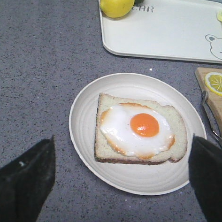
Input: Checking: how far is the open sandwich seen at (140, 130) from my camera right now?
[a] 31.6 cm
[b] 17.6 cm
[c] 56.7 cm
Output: a
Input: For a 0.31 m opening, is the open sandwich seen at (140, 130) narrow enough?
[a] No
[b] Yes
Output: b
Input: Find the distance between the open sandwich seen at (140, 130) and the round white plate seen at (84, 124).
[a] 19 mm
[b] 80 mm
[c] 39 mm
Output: b
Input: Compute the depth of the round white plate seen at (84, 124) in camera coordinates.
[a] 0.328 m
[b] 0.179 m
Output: a
